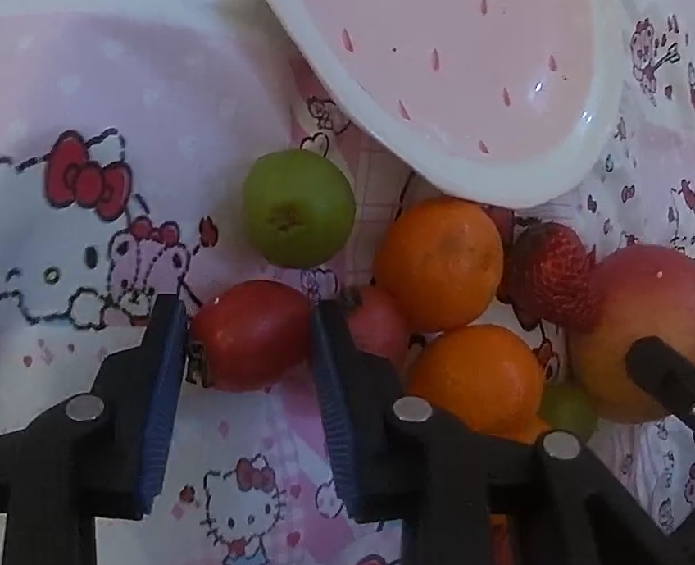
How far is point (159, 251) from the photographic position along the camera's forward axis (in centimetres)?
12.8

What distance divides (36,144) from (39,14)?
3.5cm

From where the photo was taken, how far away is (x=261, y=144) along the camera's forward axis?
0.139 m

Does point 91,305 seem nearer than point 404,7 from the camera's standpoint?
Yes

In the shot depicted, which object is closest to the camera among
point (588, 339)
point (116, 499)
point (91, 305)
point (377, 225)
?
point (116, 499)

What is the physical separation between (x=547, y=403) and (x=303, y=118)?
15.1 cm

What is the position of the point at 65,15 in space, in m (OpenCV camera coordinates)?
(-0.069, -0.065, 0.098)

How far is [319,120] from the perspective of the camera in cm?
14.8

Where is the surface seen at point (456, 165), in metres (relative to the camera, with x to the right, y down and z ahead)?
(0.038, -0.038, 0.165)

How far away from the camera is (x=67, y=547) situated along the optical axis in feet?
0.160

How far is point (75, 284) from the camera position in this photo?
0.118 m

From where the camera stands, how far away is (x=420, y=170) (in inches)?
5.79

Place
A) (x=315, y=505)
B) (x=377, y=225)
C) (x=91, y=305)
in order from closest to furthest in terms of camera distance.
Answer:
(x=91, y=305), (x=315, y=505), (x=377, y=225)

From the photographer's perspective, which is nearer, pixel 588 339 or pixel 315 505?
pixel 315 505

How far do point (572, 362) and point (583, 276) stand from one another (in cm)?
4.6

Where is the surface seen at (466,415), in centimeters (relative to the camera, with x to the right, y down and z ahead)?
(3.6, 4.0, 14.3)

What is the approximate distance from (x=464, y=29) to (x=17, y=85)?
0.552 feet

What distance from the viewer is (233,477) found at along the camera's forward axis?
0.131 metres

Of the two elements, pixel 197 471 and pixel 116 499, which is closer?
pixel 116 499

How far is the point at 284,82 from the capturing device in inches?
5.42

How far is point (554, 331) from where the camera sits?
0.212 m

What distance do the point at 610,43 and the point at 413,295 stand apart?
0.566ft

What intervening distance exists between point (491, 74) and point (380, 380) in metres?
0.154
